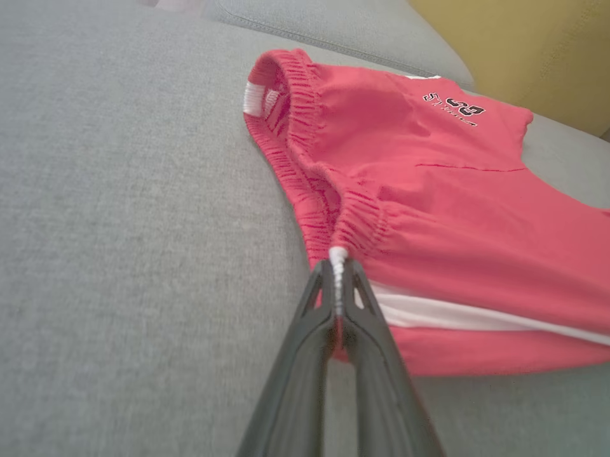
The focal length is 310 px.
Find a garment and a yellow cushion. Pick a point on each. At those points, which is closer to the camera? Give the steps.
Garment: at (524, 284), depth ≈ 15.5 cm
Yellow cushion: at (567, 58), depth ≈ 55.7 cm
Compare the depths: 15.5 < 55.7
Closer to the camera: garment
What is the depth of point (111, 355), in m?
0.116
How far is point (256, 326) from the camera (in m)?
0.138
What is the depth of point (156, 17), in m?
0.299
